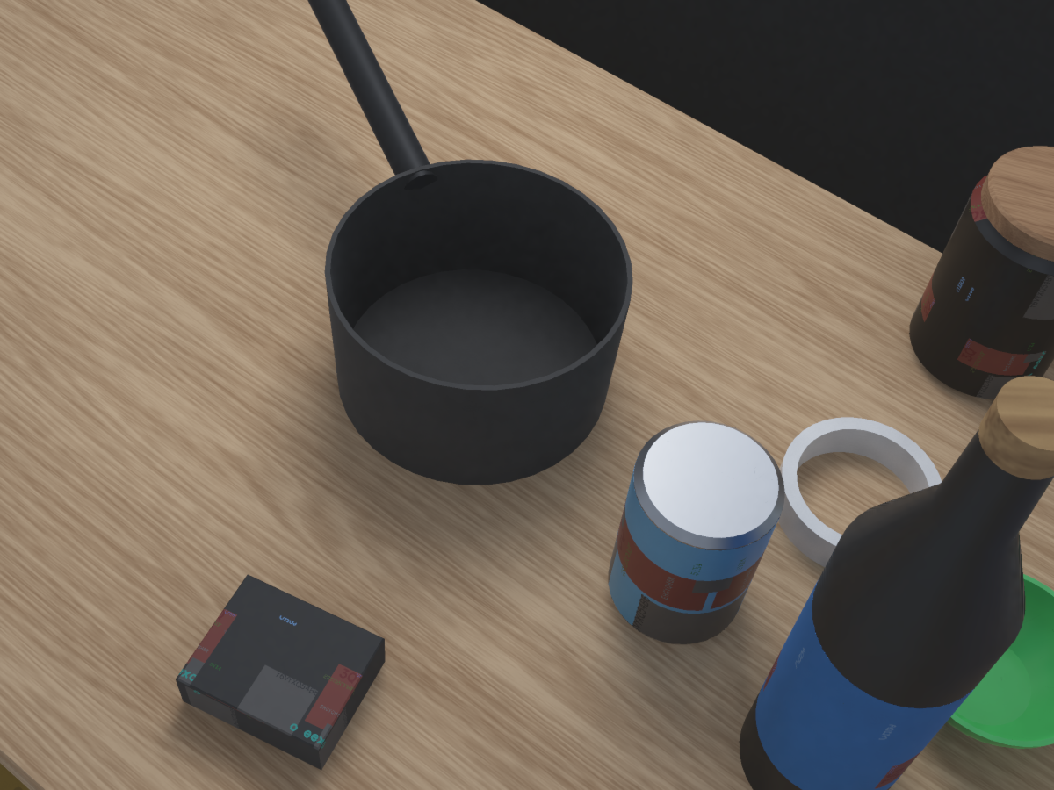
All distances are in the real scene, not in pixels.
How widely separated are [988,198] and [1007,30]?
13.59 inches

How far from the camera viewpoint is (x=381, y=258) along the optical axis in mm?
794

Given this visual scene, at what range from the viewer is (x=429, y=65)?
961 millimetres

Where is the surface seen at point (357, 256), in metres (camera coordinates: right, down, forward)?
(-0.100, -0.082, 0.768)

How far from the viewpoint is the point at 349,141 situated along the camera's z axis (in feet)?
2.975

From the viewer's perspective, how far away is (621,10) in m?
1.232

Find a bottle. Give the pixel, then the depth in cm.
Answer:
(906, 614), 48.6 cm

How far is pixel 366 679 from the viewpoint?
0.655m

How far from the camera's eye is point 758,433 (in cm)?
78.3

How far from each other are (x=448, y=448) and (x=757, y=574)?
0.186 meters

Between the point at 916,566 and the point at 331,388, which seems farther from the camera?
the point at 331,388

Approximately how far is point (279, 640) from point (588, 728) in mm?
162

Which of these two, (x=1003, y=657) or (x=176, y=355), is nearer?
(x=1003, y=657)

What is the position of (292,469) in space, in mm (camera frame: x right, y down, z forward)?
(-134, 42, 744)

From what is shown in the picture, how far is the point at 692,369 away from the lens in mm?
808

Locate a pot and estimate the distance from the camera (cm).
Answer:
(467,300), 82.3 cm

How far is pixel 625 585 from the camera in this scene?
67.7 centimetres

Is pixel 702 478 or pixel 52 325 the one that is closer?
pixel 702 478

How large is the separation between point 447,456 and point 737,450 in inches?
6.70
